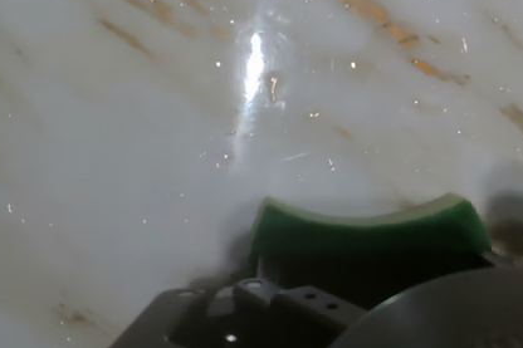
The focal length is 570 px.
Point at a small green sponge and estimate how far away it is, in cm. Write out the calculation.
Location: (436, 229)
Opposite edges: (251, 234), (479, 218)
Size in the image = sqrt((479 - 251)^2 + (234 - 218)^2) = 229 px
Physical size ≈ 8.3 cm
Distance = focal length * physical size / size in the image = 570 * 8.3 / 229 = 20.7 cm
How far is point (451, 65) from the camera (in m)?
0.256
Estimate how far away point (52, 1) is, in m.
0.253
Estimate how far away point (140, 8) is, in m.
0.254
